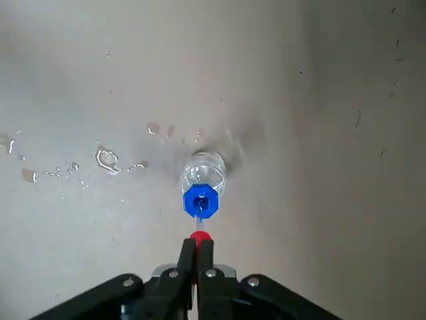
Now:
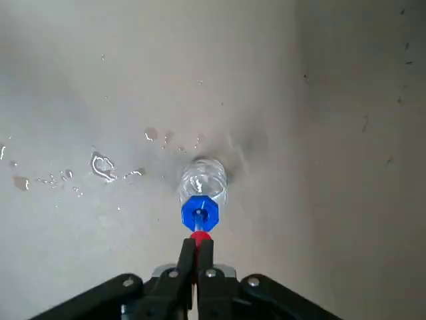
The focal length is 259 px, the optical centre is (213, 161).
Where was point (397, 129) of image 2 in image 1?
[389, 123]
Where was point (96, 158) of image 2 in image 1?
[100, 151]
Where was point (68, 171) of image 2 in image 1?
[74, 163]
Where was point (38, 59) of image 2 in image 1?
[46, 57]
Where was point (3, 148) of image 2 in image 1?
[12, 142]
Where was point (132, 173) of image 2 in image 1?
[135, 165]
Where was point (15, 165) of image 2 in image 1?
[23, 158]
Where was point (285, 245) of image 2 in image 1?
[282, 235]
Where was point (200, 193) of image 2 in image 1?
[200, 182]
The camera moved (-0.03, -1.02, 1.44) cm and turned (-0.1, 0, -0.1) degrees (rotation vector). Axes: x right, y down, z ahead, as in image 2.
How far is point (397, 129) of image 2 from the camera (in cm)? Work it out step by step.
In image 1: (389, 123)
Lens distortion: small
Without the rotation = (389, 123) rotated by (0.1, 0, 0.1) degrees = (389, 123)
Shift in x = 389 − 397 = -8 px, too small to triangulate
Depth ≈ 31.8 cm
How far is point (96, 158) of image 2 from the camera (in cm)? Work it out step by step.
In image 1: (100, 151)
Lens distortion: small
Without the rotation = (100, 151) rotated by (0.1, 0, 0.1) degrees = (100, 150)
Shift in y = 150 − 158 = -8 px, too small to triangulate
Depth ≈ 33.9 cm
